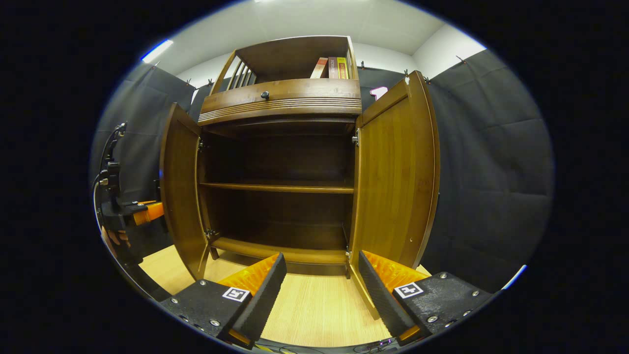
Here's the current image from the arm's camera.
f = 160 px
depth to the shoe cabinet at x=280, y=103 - 26.3cm
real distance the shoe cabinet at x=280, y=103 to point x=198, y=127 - 21.0cm
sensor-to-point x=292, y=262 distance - 31.4cm
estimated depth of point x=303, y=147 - 50.9cm
